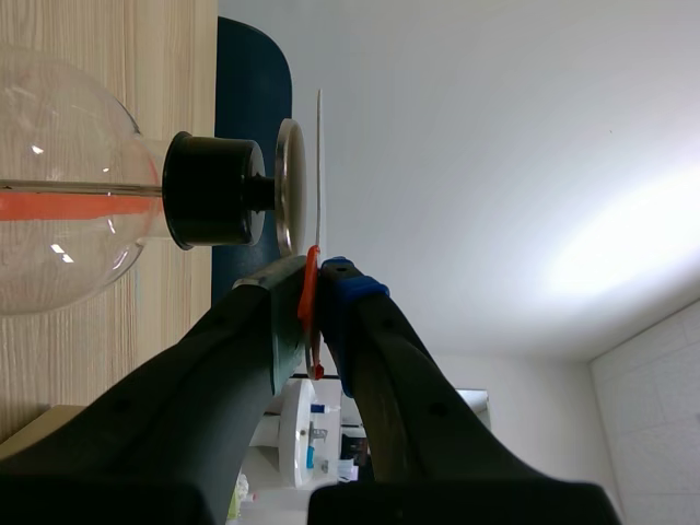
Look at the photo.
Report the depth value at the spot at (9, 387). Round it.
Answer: approximately 23 cm
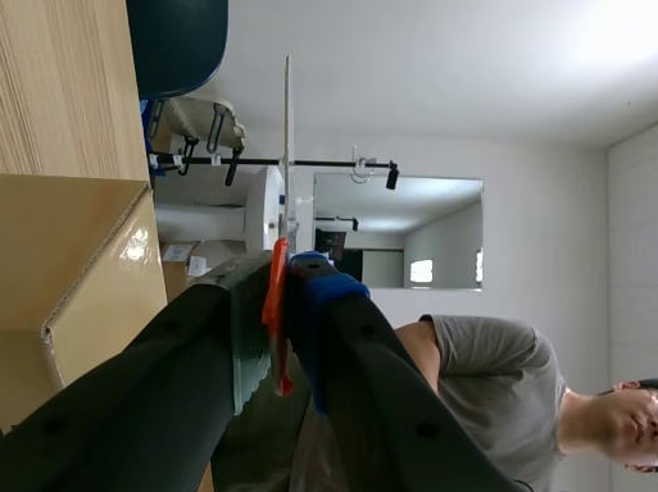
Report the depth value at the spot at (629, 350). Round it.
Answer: approximately 228 cm
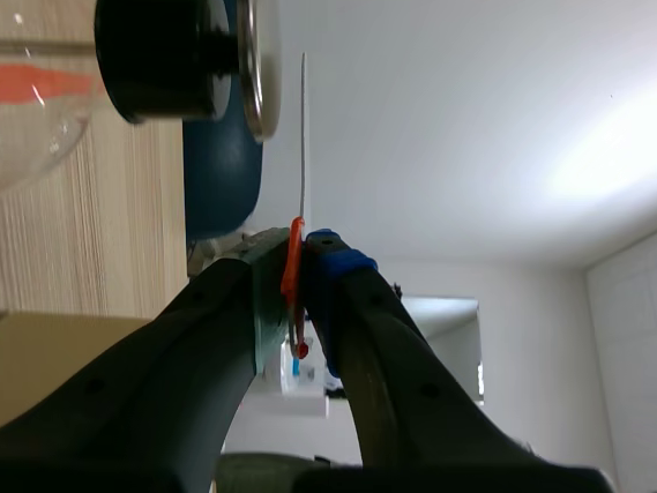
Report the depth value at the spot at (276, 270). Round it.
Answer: approximately 11 cm
